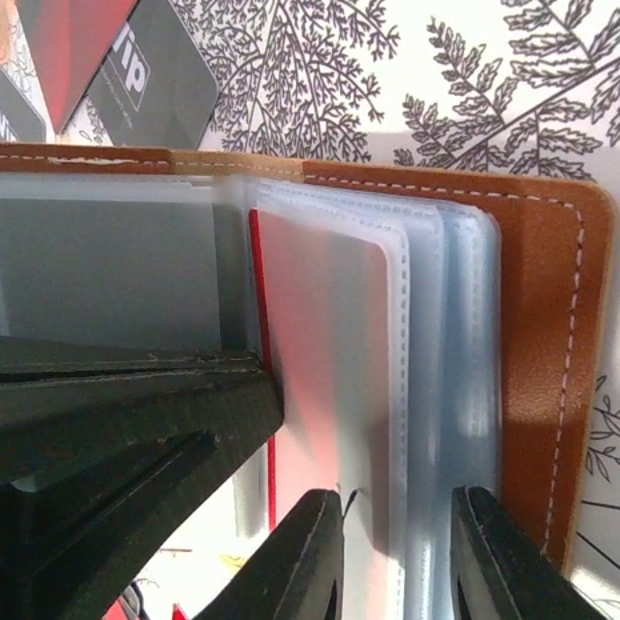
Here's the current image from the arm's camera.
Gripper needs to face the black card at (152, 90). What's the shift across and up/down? Left by 6.8 centimetres, then up by 6.1 centimetres
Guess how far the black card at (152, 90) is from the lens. 15.0 centimetres
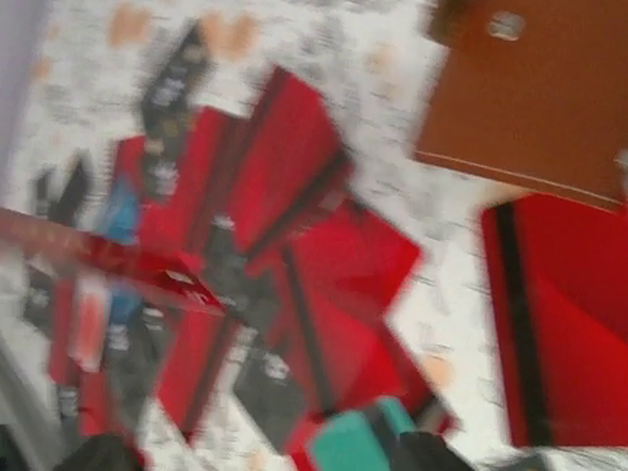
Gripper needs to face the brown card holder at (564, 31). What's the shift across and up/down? Right by 9.3 centimetres, then up by 4.8 centimetres
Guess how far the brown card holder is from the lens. 20.0 centimetres
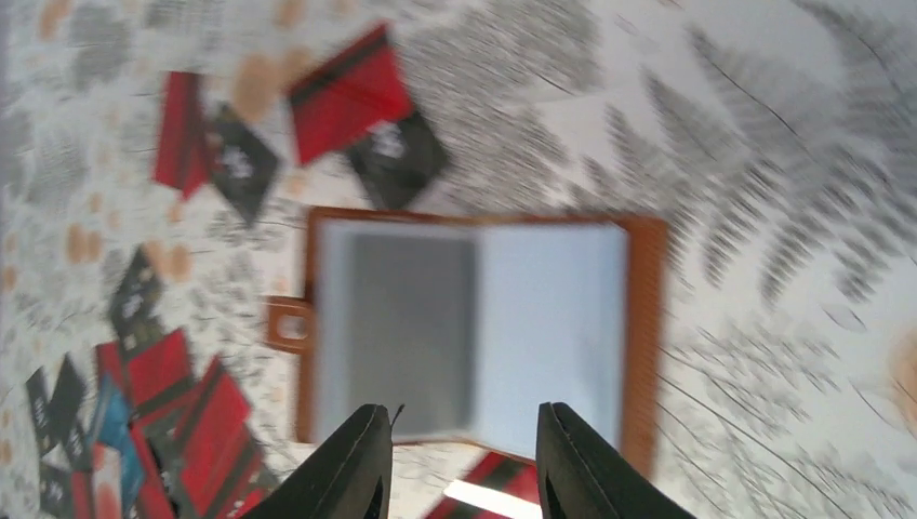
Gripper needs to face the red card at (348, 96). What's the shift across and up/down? Left by 6.9 centimetres, then up by 4.5 centimetres
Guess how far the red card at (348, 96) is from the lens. 25.4 centimetres
